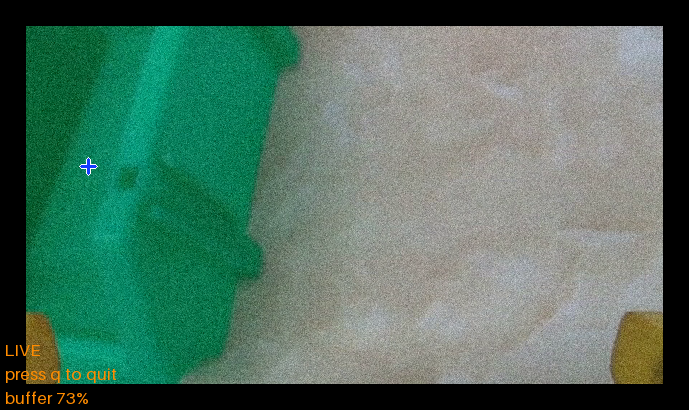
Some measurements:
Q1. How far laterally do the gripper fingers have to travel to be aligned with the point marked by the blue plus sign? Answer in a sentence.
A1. The left-right offset of the point marked by the blue plus sign with respect to the end effector is 4.2 inches left.

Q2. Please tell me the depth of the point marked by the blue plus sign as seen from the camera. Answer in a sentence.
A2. The photo places the point marked by the blue plus sign at a depth of 9.8 inches.

